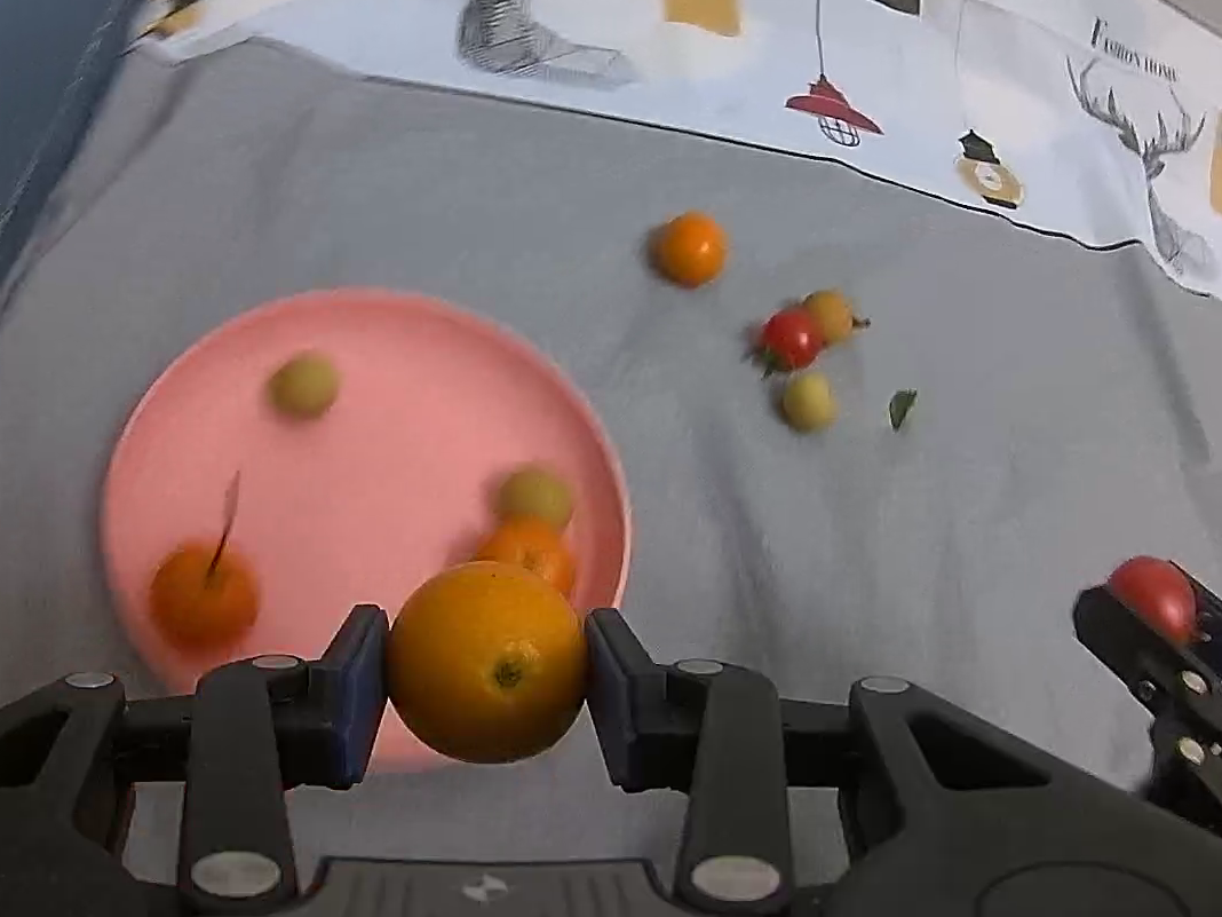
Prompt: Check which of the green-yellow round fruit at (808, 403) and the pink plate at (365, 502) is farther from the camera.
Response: The green-yellow round fruit

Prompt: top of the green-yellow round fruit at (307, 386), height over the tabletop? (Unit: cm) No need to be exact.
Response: Around 3cm

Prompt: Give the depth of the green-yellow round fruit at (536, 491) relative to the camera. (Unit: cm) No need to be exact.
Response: Around 33cm

